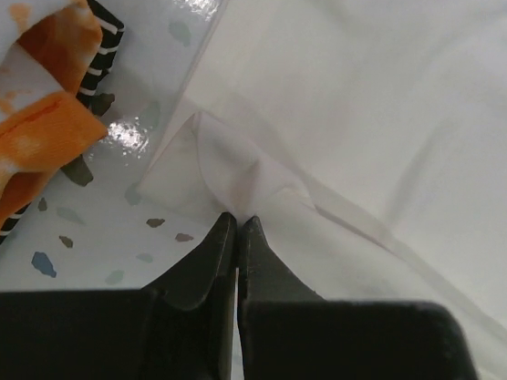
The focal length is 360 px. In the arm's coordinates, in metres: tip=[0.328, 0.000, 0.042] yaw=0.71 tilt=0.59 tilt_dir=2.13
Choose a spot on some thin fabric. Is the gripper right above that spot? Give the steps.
Thin fabric: at (236, 170)
Where the gripper would land: (237, 200)
Gap right in the image ~ 0.000 m
Gap up in the image ~ 0.015 m
Image right, in the arm's axes = (cos(yaw), sin(yaw)) = (cos(0.71), sin(0.71)) = (0.758, 0.652)
Image up, in the arm's axes = (-sin(yaw), cos(yaw)) = (-0.652, 0.758)
Move = gap right * image right + gap up * image up = 0.000 * (0.758, 0.652) + 0.015 * (-0.652, 0.758) = (-0.010, 0.011) m
Goal = tip + move = (0.328, 0.000) + (-0.010, 0.011) = (0.318, 0.011) m
Distance to move = sqrt((-0.010)**2 + 0.011**2) = 0.015 m
Lined up (within 0.02 m)? 0.015 < 0.02, so yes
